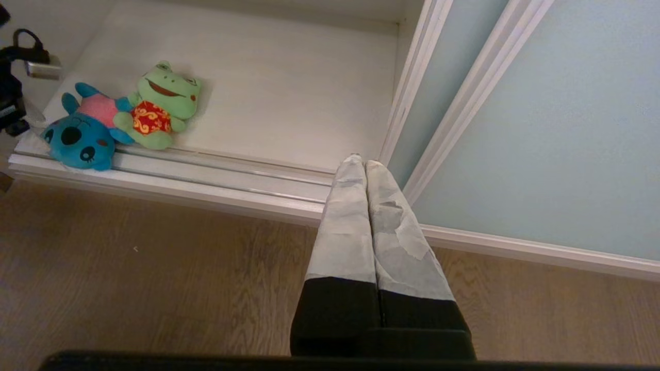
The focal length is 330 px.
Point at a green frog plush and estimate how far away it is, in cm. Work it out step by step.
Pixel: (157, 107)
Edge pixels: (133, 139), (180, 75)
Apparent size = sqrt((180 - 133)^2 + (139 - 75)^2) = 79 px
Real size ≈ 17.1 cm
Depth = focal length * real size / apparent size = 330 * 17.1 / 79 = 71.4 cm
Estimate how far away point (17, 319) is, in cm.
65.7
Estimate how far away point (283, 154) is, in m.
0.764
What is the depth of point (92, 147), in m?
0.676
